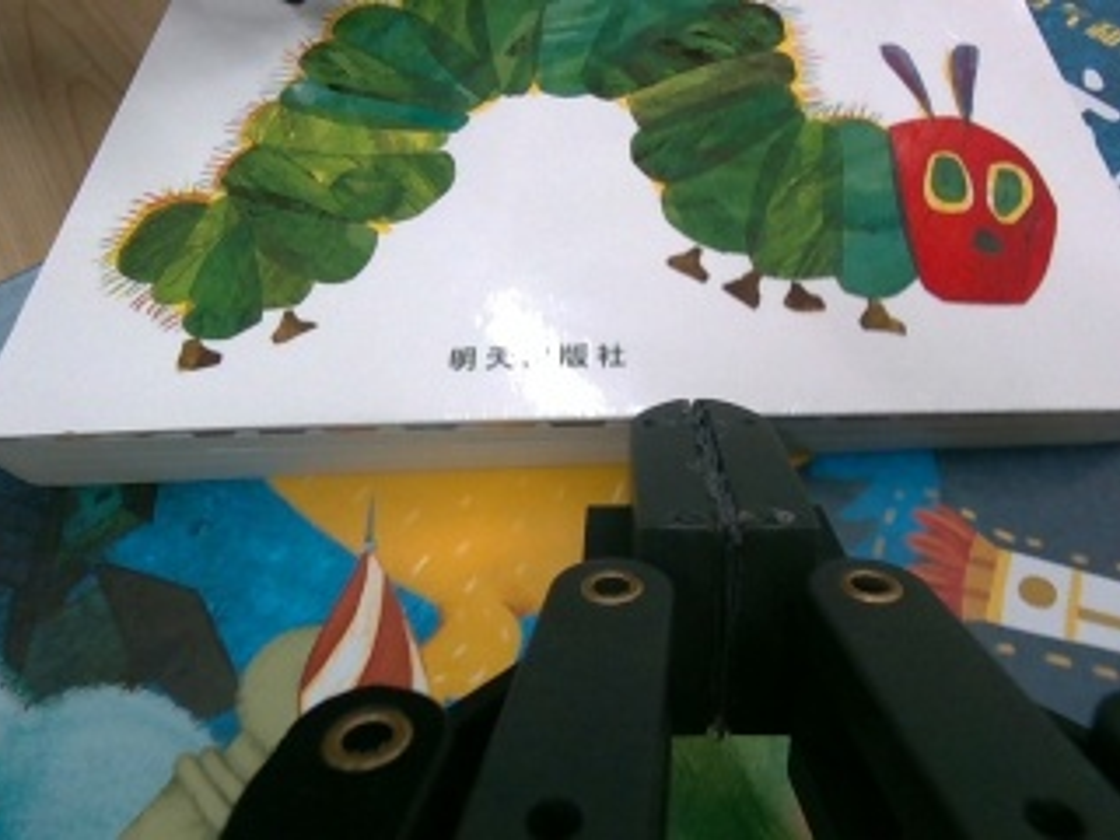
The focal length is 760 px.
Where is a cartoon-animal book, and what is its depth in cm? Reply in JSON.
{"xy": [460, 222], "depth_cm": 11.3}
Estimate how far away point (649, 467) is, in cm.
8.1
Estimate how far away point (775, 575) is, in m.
0.072
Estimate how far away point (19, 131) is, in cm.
21.4
